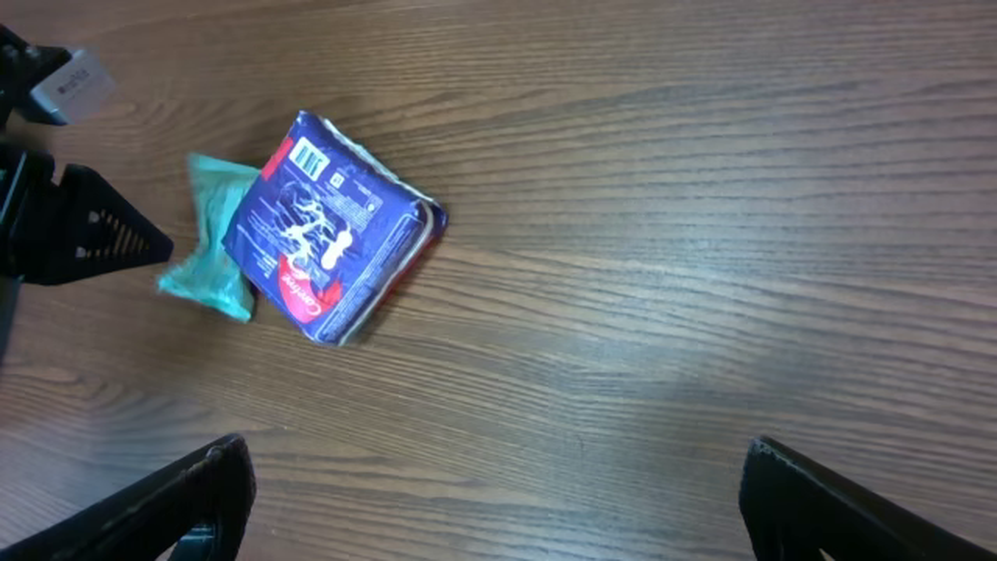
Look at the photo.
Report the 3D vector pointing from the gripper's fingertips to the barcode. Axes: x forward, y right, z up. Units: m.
(0.262, -0.131, 0.120)
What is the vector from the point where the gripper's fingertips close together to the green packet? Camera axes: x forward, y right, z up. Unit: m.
(0.344, -0.251, 0.033)
